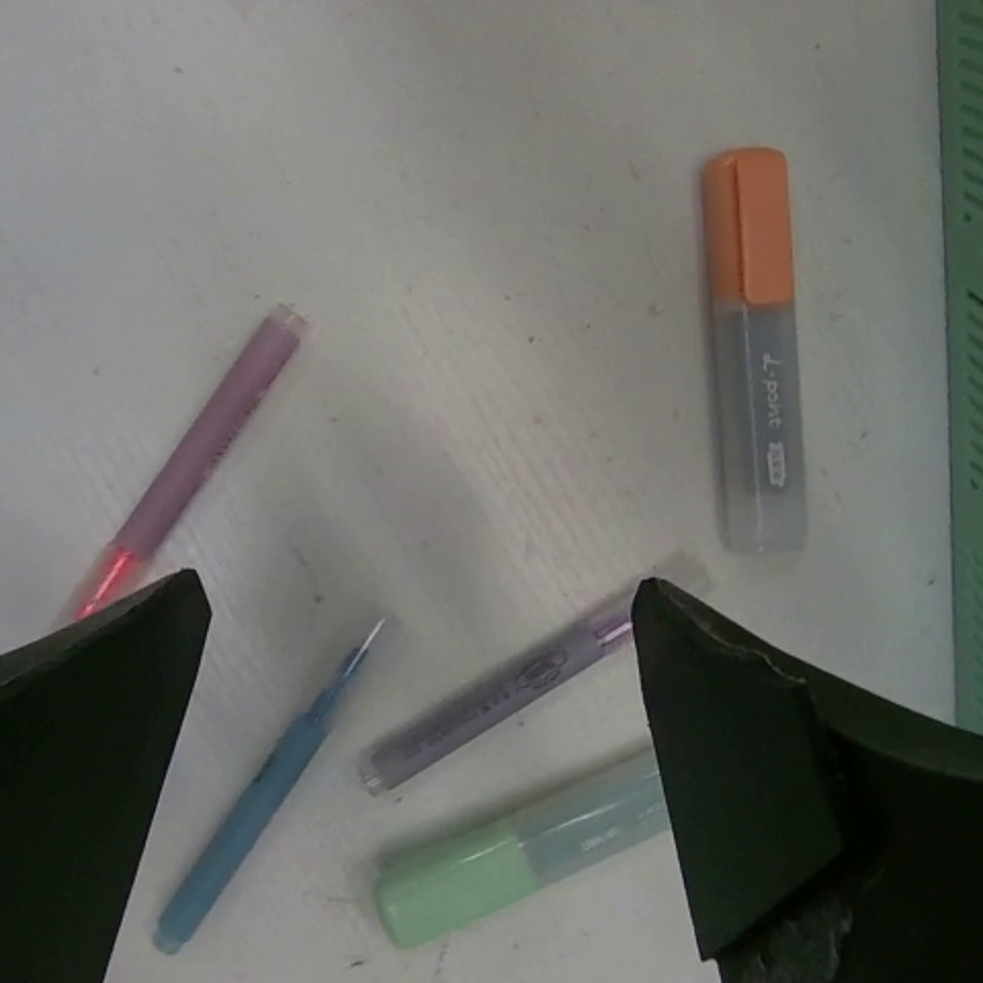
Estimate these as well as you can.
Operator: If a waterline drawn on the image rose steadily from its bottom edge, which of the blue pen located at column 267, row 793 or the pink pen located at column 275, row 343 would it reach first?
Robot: The blue pen.
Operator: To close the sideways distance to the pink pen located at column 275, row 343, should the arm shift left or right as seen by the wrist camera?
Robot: Left.
